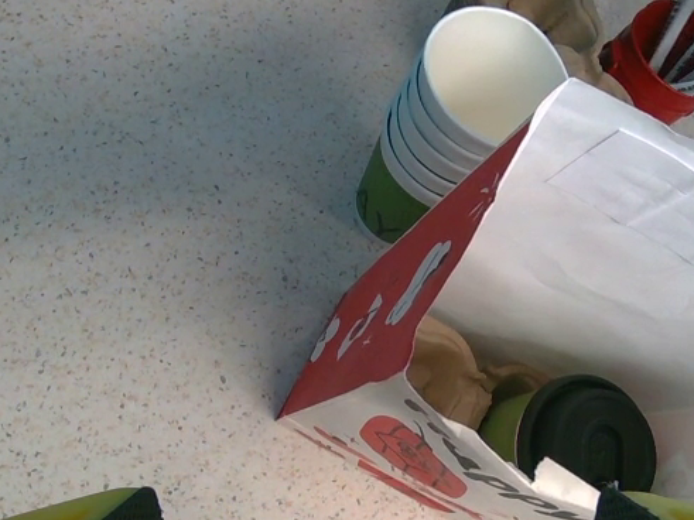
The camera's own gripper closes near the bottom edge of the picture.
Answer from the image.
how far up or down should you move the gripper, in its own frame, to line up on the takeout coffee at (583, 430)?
down 12.2 cm

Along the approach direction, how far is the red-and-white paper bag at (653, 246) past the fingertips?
about 15.8 cm

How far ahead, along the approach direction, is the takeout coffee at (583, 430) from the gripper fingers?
about 17.7 cm

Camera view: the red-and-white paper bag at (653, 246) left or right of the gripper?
right

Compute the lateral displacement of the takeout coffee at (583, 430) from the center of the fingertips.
right 11.3 cm

